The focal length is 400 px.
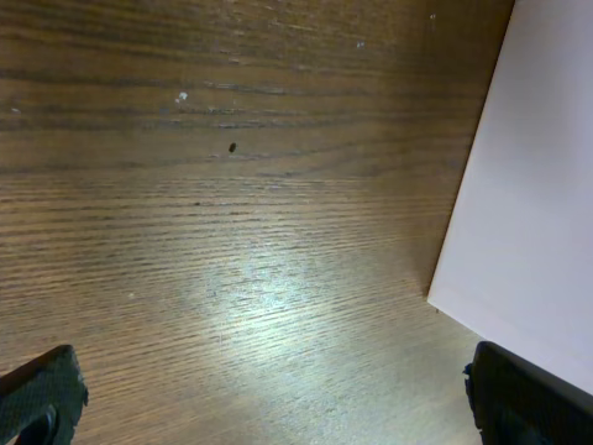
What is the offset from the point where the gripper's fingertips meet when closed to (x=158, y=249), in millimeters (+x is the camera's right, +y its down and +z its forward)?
(-37, -26, 25)

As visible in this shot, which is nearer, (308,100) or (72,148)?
(72,148)

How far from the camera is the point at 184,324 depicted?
0.135 metres

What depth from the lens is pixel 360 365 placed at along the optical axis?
20.8 centimetres

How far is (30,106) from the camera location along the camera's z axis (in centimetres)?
8.9

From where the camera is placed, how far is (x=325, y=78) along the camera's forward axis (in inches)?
5.17

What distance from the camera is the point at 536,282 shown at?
170mm

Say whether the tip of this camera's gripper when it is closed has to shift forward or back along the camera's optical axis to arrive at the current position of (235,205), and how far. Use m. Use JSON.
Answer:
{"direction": "forward", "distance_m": 0.034}

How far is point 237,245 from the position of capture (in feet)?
0.446

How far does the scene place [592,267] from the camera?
0.503 feet

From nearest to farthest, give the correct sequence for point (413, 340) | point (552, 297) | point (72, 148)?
1. point (72, 148)
2. point (552, 297)
3. point (413, 340)

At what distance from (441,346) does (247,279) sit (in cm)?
16.4

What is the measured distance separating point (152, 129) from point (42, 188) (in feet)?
0.102

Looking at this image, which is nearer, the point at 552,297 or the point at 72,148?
the point at 72,148

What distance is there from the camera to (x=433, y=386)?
0.269 meters

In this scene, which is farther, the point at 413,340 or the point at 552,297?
the point at 413,340

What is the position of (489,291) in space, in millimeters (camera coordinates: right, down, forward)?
(88, 31, 187)

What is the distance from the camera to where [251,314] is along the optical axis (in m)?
0.151

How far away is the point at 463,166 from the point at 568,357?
91mm

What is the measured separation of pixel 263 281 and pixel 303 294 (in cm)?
2.2

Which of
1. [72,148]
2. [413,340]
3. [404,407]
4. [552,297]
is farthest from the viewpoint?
[404,407]

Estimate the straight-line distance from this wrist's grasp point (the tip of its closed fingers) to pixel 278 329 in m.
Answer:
0.069

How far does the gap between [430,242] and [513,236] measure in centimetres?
3.8

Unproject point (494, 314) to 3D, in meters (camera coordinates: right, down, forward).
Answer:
(0.090, 0.042, 0.185)

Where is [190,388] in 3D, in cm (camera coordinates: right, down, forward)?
(-4.0, 6.2, 14.8)

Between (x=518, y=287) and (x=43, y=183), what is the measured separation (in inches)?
7.13

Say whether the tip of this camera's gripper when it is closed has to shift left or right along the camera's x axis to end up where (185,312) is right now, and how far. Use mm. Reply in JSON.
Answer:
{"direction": "left", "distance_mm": 32}
